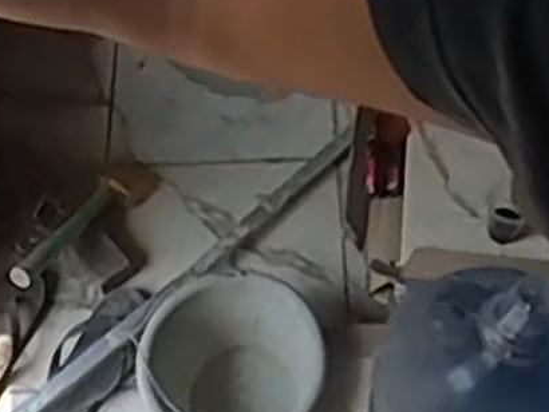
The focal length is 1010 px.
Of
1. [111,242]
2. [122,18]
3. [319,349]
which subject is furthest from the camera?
[111,242]

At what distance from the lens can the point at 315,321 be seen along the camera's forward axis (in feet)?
4.831

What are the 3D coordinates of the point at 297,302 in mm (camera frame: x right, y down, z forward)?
(34, 140, 1483)

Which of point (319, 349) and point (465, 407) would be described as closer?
point (465, 407)

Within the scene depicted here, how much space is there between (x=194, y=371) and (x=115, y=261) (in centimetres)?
27.5

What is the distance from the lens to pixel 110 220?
1.707 meters

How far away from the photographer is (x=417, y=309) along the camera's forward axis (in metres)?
1.115

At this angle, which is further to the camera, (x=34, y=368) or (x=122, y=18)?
(x=34, y=368)

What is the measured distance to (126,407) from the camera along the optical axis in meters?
1.557

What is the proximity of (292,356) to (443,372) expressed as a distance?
1.517 feet

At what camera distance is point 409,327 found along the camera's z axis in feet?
3.609

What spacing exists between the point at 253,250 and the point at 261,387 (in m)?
0.290

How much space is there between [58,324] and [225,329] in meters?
0.313

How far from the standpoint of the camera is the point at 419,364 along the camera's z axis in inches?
41.96

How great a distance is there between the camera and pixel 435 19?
24.7 centimetres

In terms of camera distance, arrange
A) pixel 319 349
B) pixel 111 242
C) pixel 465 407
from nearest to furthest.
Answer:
pixel 465 407
pixel 319 349
pixel 111 242

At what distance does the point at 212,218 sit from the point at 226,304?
27.4 centimetres

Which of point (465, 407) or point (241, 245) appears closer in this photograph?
point (465, 407)

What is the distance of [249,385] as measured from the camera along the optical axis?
1504mm

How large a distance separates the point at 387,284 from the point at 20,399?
594 mm

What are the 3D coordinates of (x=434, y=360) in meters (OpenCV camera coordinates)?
(0.164, 0.158, 1.062)

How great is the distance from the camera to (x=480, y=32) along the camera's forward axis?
242 mm

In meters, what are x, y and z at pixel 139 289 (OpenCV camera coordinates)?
(-0.222, 0.138, 1.679)
